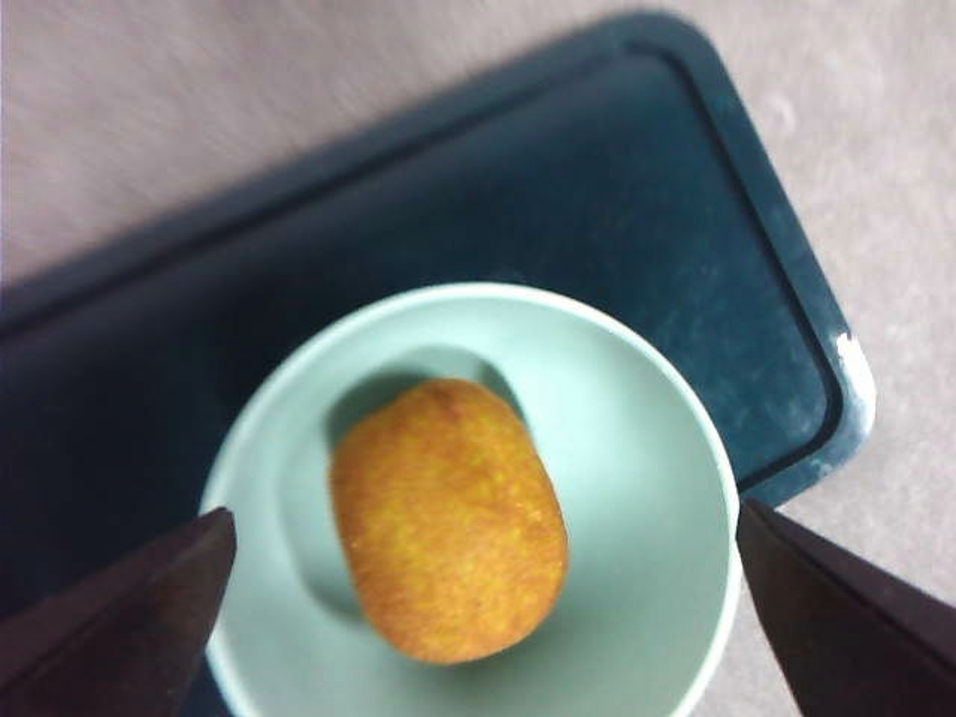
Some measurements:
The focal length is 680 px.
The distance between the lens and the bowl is 7.3 inches.
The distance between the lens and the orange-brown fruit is 6.5 inches.
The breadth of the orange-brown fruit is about 2.2 inches.
